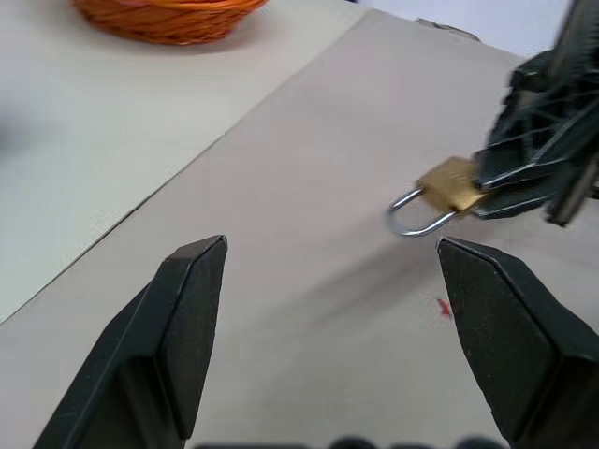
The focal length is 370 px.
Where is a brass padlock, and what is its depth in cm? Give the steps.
Pixel: (445, 187)
Edge pixels: (421, 178), (449, 220)
Span in pixels = √((449 − 421)² + (220 − 178)²) = 50 px
True span ≈ 1.7 cm
Distance = focal length × true span / span in pixels = 370 × 1.7 / 50 = 12.6 cm
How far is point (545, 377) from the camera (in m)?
0.06
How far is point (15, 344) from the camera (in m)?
0.18
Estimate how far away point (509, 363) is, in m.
0.07
